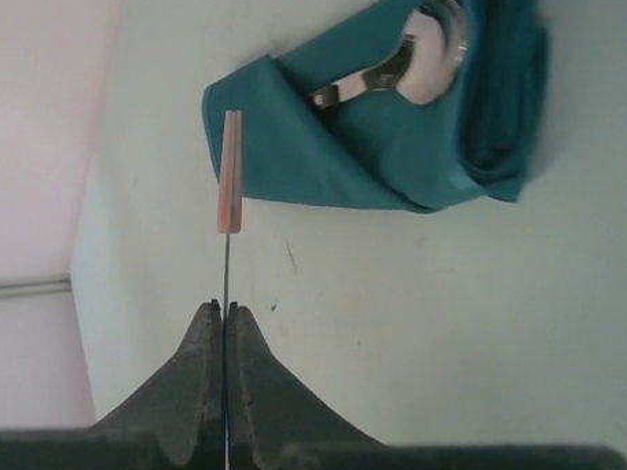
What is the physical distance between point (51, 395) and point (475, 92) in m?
1.070

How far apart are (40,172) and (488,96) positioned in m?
0.820

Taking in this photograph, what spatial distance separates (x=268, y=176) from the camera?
36.9 cm

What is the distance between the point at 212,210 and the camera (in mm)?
501

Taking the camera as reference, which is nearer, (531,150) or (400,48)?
(531,150)

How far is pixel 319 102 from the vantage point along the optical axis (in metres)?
0.322

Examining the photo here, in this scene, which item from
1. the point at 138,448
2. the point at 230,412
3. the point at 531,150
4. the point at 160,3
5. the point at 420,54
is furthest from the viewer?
the point at 160,3

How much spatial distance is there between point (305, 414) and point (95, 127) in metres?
0.846

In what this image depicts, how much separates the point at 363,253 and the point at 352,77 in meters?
0.094

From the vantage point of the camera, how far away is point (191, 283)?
0.554 meters

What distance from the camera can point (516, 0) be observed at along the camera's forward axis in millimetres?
226

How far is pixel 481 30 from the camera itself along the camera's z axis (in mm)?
226

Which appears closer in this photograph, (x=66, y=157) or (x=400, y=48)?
(x=400, y=48)

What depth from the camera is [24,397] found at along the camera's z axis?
3.429 ft

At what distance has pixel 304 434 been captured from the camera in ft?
0.251

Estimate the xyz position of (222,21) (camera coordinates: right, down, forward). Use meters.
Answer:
(-0.071, -0.165, 0.455)

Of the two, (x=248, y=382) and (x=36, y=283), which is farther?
(x=36, y=283)

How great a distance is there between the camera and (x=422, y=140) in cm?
25.8

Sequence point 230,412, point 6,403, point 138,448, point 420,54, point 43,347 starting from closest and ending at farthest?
point 138,448 < point 230,412 < point 420,54 < point 6,403 < point 43,347

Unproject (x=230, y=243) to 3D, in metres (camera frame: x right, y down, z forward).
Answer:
(-0.068, 0.007, 0.471)

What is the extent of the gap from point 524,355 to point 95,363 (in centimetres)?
89.4

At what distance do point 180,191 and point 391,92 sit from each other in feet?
1.054

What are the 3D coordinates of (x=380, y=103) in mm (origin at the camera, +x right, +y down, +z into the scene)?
(31, -63, 295)
